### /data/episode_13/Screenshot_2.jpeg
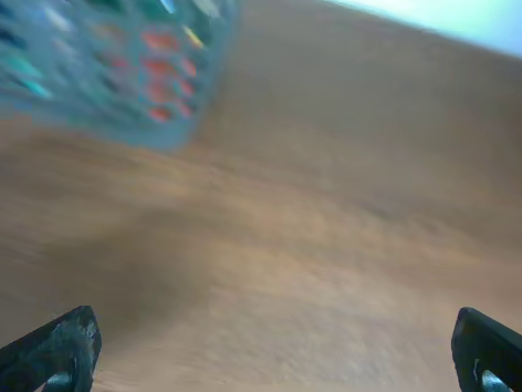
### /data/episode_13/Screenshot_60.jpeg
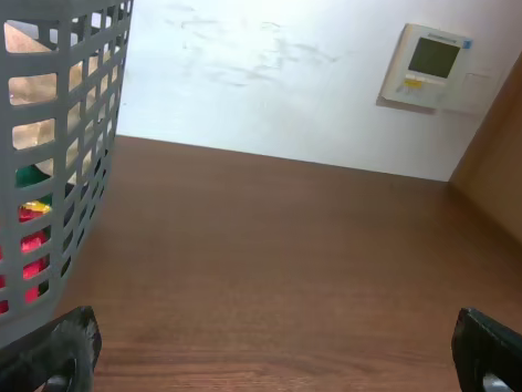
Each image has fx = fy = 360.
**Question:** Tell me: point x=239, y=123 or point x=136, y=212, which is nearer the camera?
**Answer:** point x=136, y=212

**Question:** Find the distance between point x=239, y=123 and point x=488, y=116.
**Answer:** 478 millimetres

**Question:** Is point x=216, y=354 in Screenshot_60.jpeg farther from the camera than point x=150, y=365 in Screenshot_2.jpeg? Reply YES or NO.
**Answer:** YES

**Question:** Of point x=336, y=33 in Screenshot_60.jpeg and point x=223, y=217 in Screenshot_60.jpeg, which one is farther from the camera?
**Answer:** point x=336, y=33 in Screenshot_60.jpeg

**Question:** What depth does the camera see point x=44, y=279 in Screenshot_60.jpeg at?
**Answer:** 240 millimetres

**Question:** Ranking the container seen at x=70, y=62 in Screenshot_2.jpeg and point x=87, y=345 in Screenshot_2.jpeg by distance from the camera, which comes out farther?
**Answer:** the container seen at x=70, y=62 in Screenshot_2.jpeg

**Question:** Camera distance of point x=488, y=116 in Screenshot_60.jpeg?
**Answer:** 666 millimetres

